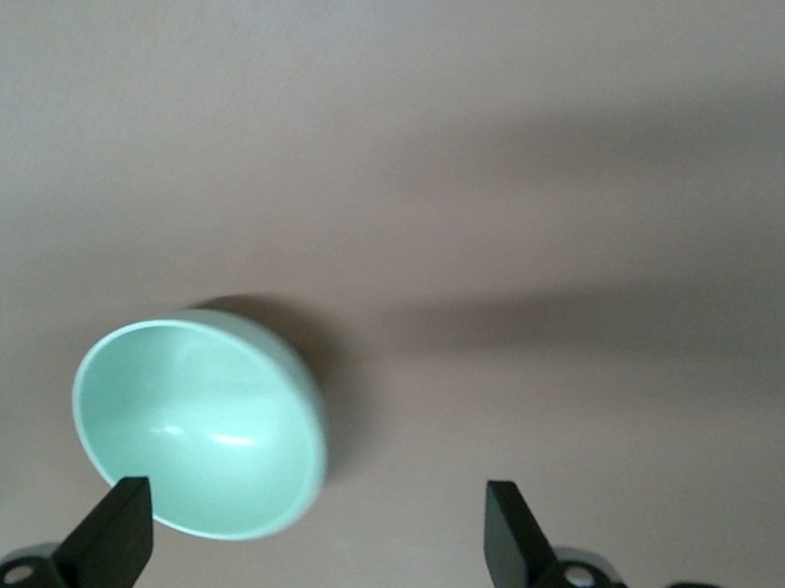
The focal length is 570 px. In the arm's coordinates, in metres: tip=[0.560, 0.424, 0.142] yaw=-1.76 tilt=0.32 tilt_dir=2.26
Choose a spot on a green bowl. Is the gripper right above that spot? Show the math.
Green bowl: at (204, 424)
Spot straight below the gripper: (395, 303)
Gap right in the image ≈ -0.108 m
Gap up in the image ≈ -0.077 m
Image right, in the arm's axes = (cos(yaw), sin(yaw)) = (cos(-1.76), sin(-1.76)) = (-0.188, -0.982)
Image up, in the arm's axes = (-sin(yaw), cos(yaw)) = (0.982, -0.188)
Move = gap right · image right + gap up · image up = -0.108 · (-0.188, -0.982) + (-0.077) · (0.982, -0.188) = (-0.055, 0.121) m
New position = tip + move = (0.560, 0.424) + (-0.055, 0.121) = (0.505, 0.545) m
Distance to move = √((-0.055)² + 0.121²) = 0.133 m
Lined up (within 0.02 m)? 0.133 ≥ 0.02, so no
